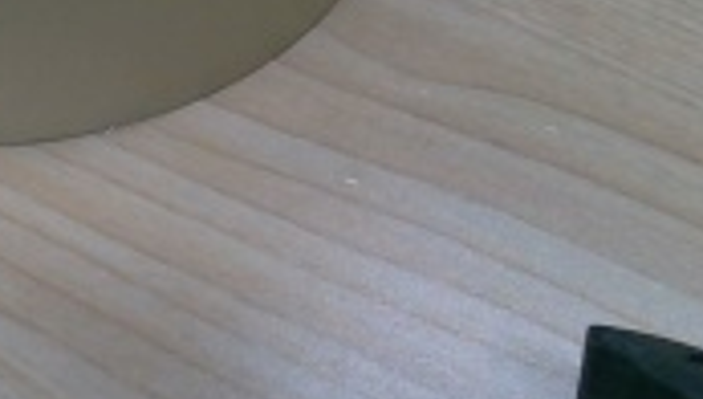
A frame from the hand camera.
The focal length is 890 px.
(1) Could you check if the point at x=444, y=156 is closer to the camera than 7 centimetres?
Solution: No.
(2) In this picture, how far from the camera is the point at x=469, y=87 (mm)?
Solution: 144 millimetres.
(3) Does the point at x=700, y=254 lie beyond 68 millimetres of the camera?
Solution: Yes.
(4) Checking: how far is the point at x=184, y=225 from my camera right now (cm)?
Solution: 11.9 centimetres.
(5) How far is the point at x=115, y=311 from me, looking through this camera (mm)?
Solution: 110 millimetres.
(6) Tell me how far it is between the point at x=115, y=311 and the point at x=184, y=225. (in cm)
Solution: 1.6 centimetres.
